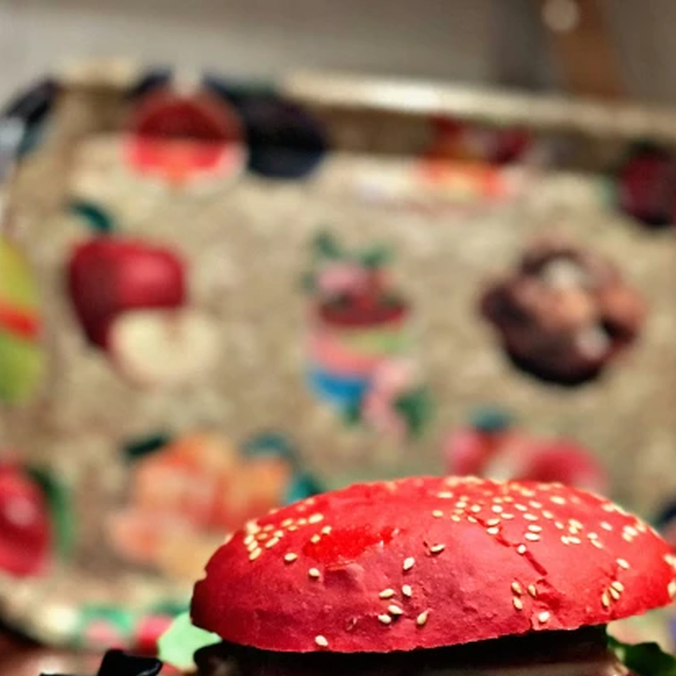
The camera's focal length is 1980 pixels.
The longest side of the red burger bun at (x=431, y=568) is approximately 11.2 centimeters.
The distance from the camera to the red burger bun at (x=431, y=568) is 45.8 centimeters.
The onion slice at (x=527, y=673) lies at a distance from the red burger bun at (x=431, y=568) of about 3.6 centimeters.
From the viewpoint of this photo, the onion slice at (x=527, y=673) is 47.2 centimeters away.
